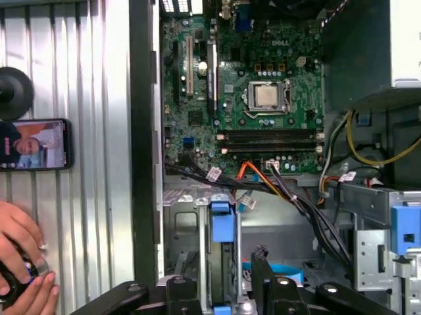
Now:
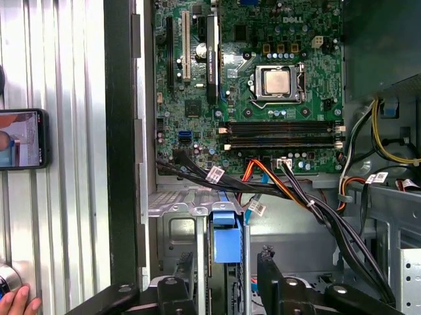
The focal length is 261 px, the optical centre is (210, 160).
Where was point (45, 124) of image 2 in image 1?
[69, 131]
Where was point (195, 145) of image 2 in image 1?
[197, 149]
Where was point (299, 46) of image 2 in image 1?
[285, 65]
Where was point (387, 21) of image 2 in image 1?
[354, 49]
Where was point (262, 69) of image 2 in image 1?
[254, 85]
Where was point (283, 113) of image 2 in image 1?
[272, 122]
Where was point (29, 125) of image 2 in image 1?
[56, 132]
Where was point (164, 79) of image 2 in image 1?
[171, 93]
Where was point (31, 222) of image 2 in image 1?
[56, 215]
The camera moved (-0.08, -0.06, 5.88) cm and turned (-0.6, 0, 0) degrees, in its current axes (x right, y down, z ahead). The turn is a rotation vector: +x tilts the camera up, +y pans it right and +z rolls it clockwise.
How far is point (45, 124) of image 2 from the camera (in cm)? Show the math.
In image 1: (69, 131)
Lens distortion: small
Corrected for the turn = (69, 131) rotated by (0.6, 0, 0) degrees = (69, 128)
Shift in x = 69 − 45 = 24 px
Pixels from centre = 69 − 210 = -141 px
Depth = (focal length × move right − pixels from centre × move ahead) ÷ shift = (261 × (-0.08) − (-141) × 5.88) ÷ 24 = (-20.88 − (-829.08)) ÷ 24 = 808.2 ÷ 24 = 33.7 cm
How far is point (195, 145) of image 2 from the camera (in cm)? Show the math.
In image 1: (197, 149)
Lens distortion: small
Corrected for the turn = (197, 149) rotated by (0.6, 0, 0) degrees = (197, 146)
Shift in x = 197 − 195 = 2 px, too small to triangulate
Estimated depth ≈ 33.6 cm
